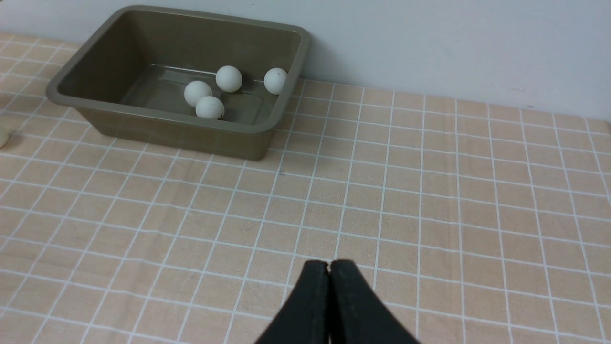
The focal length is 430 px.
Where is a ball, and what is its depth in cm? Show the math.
Position in the image: (227, 74)
Edges: (215, 79), (242, 79)
Apparent span = 242 - 215 = 27 px
Actual span: about 3.9 cm
Depth = focal length * actual span / apparent span = 430 * 3.9 / 27 = 62.1 cm
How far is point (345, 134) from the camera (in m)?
0.625
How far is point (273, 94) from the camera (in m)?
0.670
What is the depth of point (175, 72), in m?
0.709
